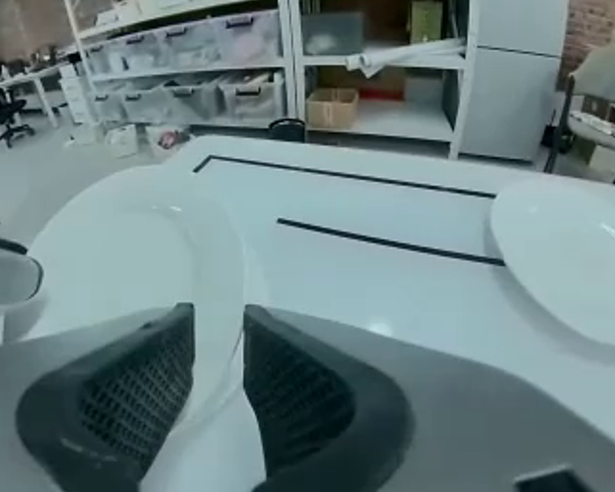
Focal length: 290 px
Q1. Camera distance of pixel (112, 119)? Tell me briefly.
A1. The camera is separated from pixel (112, 119) by 196.3 centimetres.

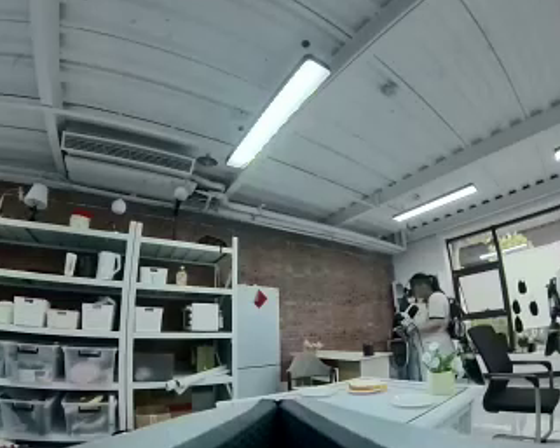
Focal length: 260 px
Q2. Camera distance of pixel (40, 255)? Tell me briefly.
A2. The camera is separated from pixel (40, 255) by 207.0 centimetres.

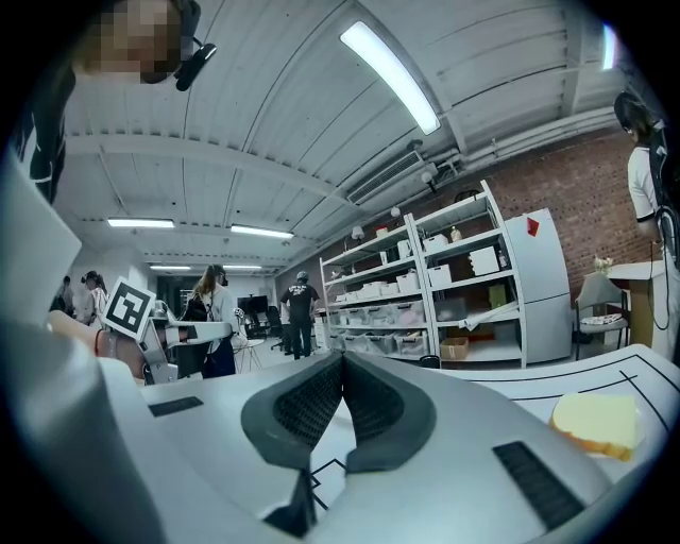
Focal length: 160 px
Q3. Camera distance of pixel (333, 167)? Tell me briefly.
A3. The camera is separated from pixel (333, 167) by 203.9 centimetres.

